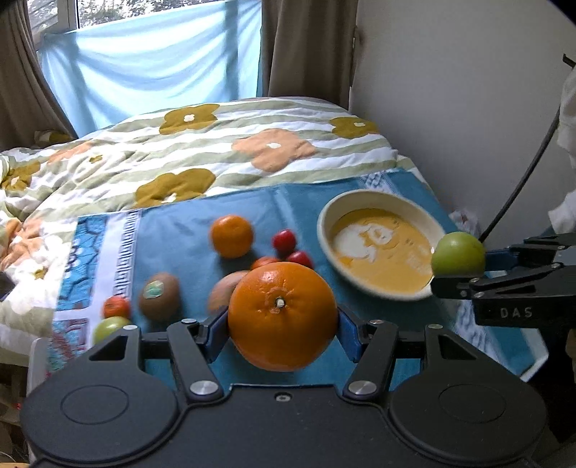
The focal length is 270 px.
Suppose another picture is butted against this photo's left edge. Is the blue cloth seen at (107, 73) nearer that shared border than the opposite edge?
Yes.
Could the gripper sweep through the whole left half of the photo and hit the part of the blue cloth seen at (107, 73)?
Yes.
